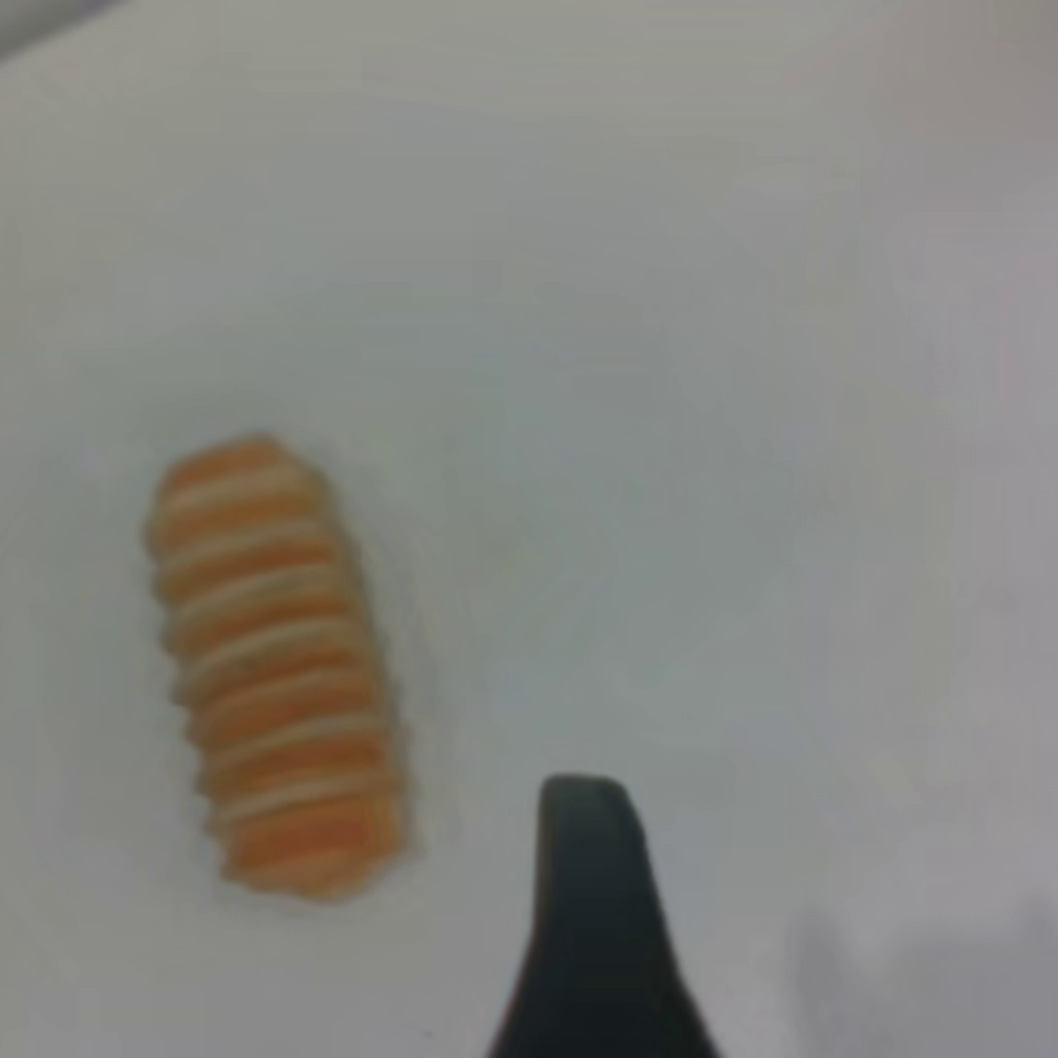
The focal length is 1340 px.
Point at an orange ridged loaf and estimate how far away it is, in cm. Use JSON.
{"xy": [270, 638], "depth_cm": 38.9}
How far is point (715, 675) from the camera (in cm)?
39.1
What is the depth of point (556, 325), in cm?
44.9
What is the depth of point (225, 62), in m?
0.53
